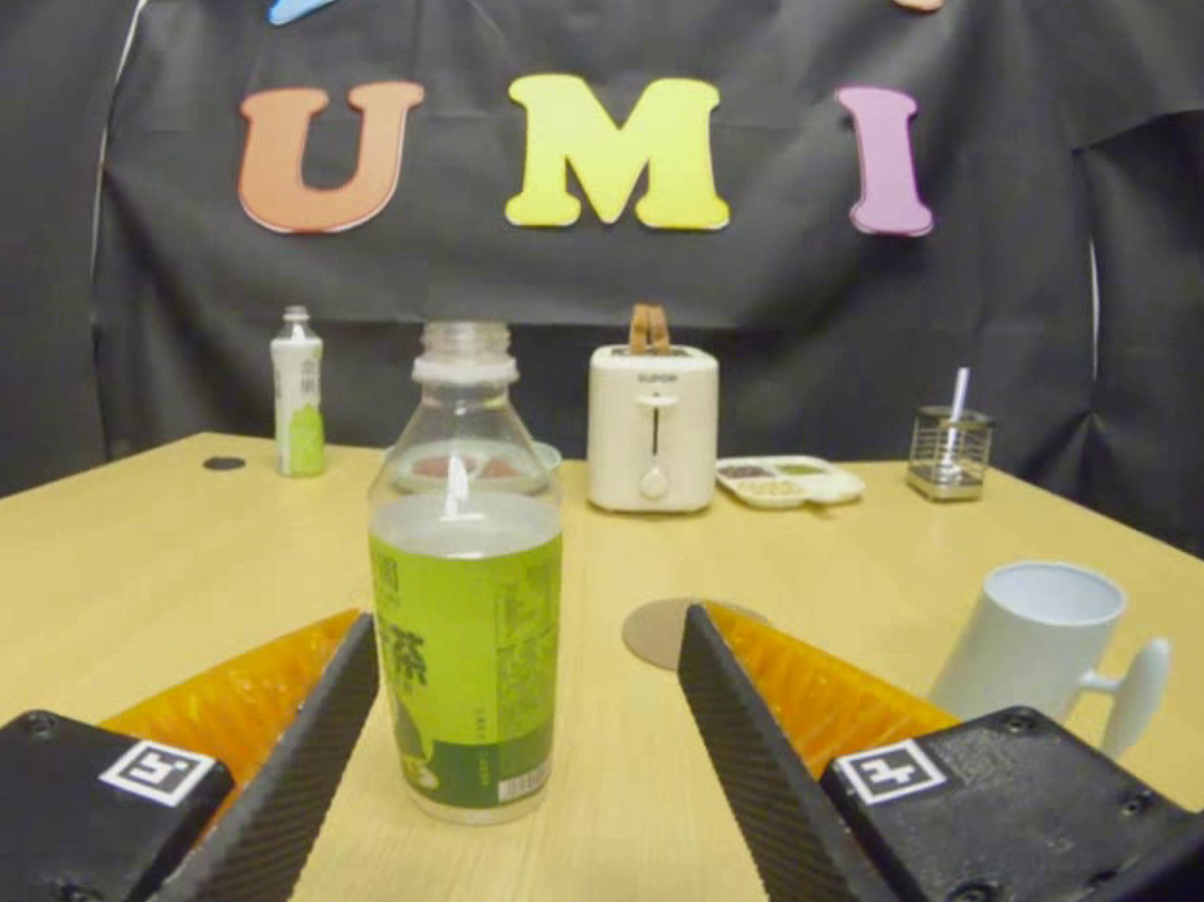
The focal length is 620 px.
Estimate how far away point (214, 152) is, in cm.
83.9
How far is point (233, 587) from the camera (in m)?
0.352
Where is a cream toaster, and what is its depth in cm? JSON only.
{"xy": [652, 427], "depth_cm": 55.8}
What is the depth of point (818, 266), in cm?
83.3
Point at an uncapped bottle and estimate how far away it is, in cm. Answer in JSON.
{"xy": [468, 595], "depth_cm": 15.2}
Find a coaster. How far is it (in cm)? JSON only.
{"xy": [658, 629], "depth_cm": 33.7}
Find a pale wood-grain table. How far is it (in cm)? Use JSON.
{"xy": [60, 595], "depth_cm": 28.2}
